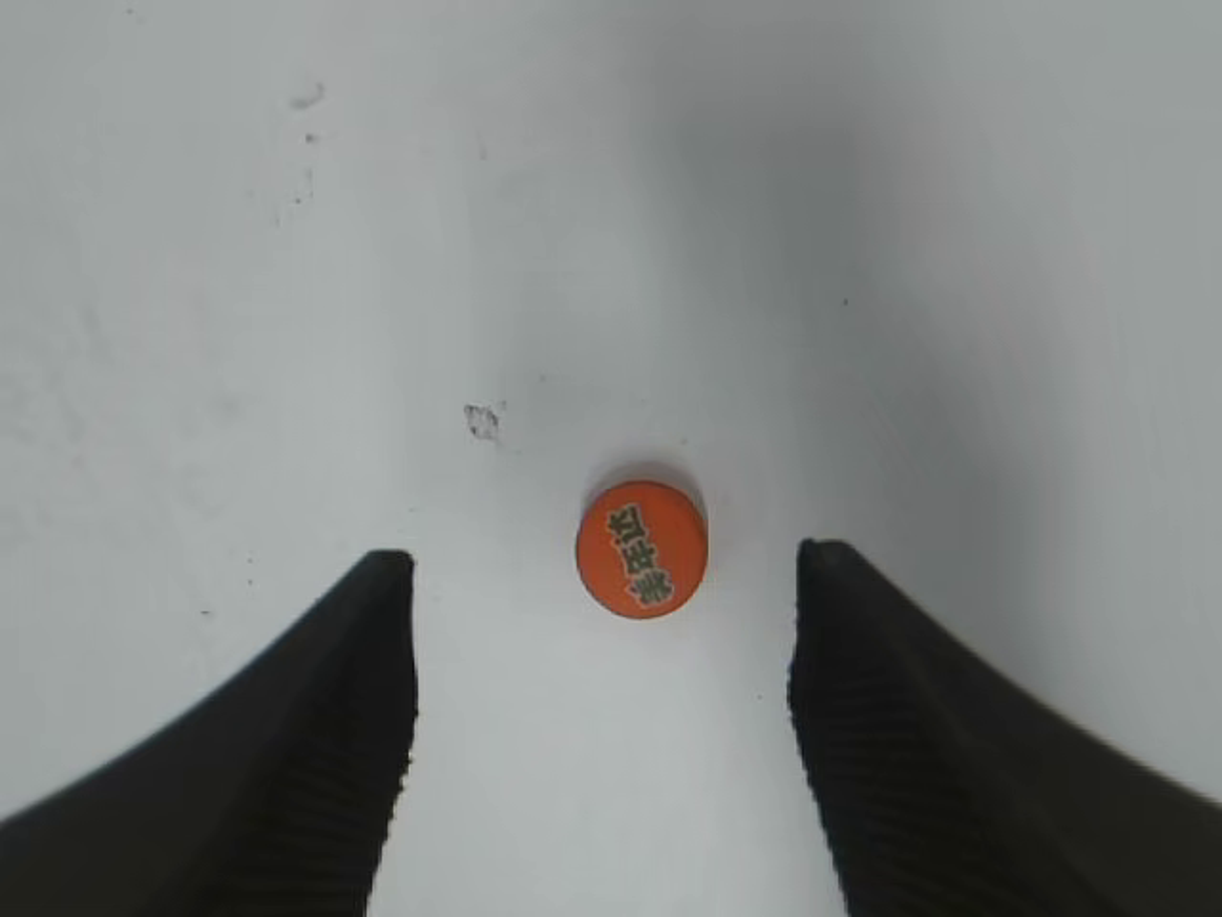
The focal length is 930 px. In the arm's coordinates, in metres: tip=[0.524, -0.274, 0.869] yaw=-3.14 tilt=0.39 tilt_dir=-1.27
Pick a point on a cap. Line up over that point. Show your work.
Cap: pixel (642, 549)
Where the gripper would land: (641, 528)
Error right in the picture ≈ 0.000 m
Error up in the picture ≈ -0.004 m
Picture right, in the arm's axes = (cos(yaw), sin(yaw)) = (cos(-3.14), sin(-3.14)) = (-1.000, -0.002)
Picture up, in the arm's axes = (-sin(yaw), cos(yaw)) = (0.002, -1.000)
Move = error right × picture right + error up × picture up = 0.000 × (-1.000, -0.002) + (-0.004) × (0.002, -1.000) = (0.000, 0.004) m
Target = tip + move = (0.524, -0.274) + (0.000, 0.004) = (0.524, -0.270) m
Distance to move = √(0.000² + 0.004²) = 0.004 m
Lined up before moving (within 0.02 m)? 0.004 < 0.02, so yes
